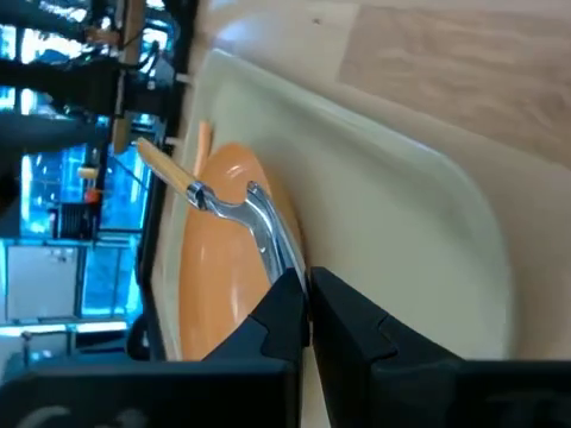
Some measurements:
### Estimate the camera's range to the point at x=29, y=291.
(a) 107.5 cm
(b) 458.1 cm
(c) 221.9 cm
(b) 458.1 cm

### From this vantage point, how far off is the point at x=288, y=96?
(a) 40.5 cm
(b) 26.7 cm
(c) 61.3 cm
(b) 26.7 cm

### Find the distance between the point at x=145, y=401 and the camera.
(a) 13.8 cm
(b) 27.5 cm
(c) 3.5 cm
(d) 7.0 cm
(c) 3.5 cm

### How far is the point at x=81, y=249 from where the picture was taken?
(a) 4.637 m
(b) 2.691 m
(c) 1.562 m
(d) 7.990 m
(a) 4.637 m

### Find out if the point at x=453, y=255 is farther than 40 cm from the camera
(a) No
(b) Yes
(a) No

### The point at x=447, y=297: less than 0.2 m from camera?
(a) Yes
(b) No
(a) Yes

